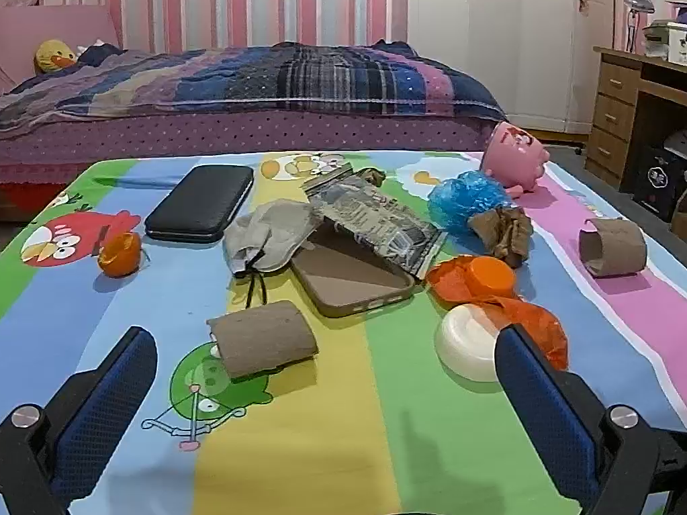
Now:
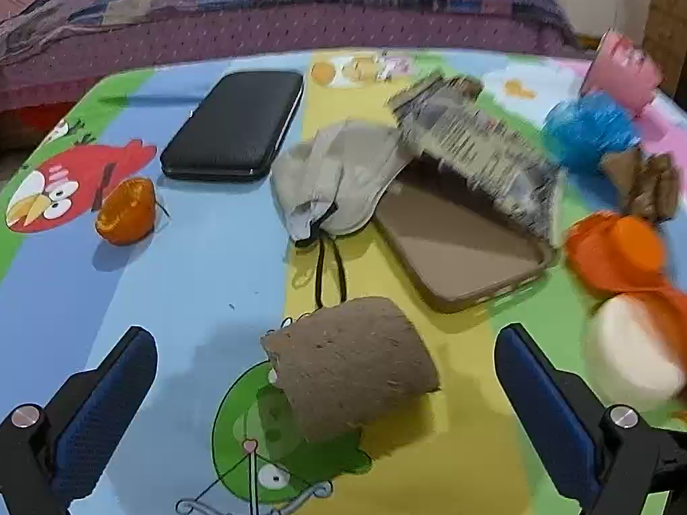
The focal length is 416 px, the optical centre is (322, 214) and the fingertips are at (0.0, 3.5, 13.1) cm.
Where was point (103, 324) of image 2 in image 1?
[96, 330]
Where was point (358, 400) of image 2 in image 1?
[262, 349]
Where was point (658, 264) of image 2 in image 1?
[508, 285]
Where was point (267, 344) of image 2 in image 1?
[210, 323]
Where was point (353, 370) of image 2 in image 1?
[259, 333]
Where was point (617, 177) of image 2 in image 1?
[480, 231]
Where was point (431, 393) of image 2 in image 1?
[314, 356]
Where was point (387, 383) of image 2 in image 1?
[281, 342]
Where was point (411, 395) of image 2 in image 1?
[298, 352]
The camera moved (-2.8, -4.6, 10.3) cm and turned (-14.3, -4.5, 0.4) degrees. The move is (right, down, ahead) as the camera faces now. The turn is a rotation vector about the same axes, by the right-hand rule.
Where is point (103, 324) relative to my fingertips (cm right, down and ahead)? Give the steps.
Match in image 1: (96, 330)
Lens distortion: noticeable, but triangulation still works here
Corrected for the turn = (96, 330) rotated by (14.3, 4.5, -0.4) degrees = (144, 222)
Disparity in y = 222 - 324 = -102 px
Pixels from centre = 222 - 214 = 8 px
Depth = (focal length · move down - pixels from centre · move ahead) / disparity = (416 · (-4.6) - 8 · 10.3) / (-102) = (-1913.6 - 82.4) / (-102) = -1996 / (-102) = 19.6 cm
Right of the camera ≈ -11.8 cm
Down from the camera ≈ 5.9 cm
From the fingertips = (right, down, depth) - fingertips = (-11.8, 5.9, 19.6) - (0.0, 3.5, 13.1) = (-11.8, 2.4, 6.5) cm
Would closing now pinch that exact spot? no
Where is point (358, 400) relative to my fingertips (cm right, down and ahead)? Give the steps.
Match in image 1: (262, 349)
Lens distortion: noticeable, but triangulation still works here
Corrected for the turn = (262, 349) rotated by (14.3, 4.5, -0.4) degrees = (298, 240)
Disparity in y = 240 - 400 = -160 px
Pixels from centre = 240 - 214 = 26 px
Depth = (focal length · move down - pixels from centre · move ahead) / disparity = (416 · (-4.6) - 26 · 10.3) / (-160) = (-1913.6 - 267.8) / (-160) = -2181.4 / (-160) = 13.6 cm
Right of the camera ≈ 1.3 cm
Down from the camera ≈ 6.6 cm
From the fingertips = (right, down, depth) - fingertips = (1.3, 6.6, 13.6) - (0.0, 3.5, 13.1) = (1.3, 3.1, 0.5) cm
Would closing now pinch that exact spot? no
